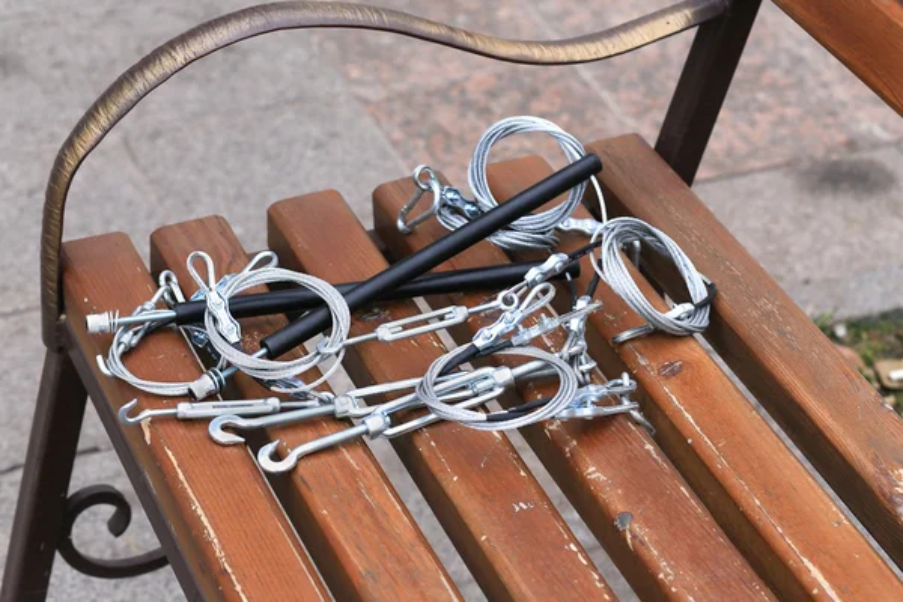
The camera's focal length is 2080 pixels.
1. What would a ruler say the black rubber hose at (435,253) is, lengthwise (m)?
0.262 m
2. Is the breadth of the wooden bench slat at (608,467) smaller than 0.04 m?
no
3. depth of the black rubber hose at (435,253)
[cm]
142.3 cm
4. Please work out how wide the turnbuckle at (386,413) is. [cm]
2.2 cm
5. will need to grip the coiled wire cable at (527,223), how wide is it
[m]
0.096 m
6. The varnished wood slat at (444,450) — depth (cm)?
134.0 cm
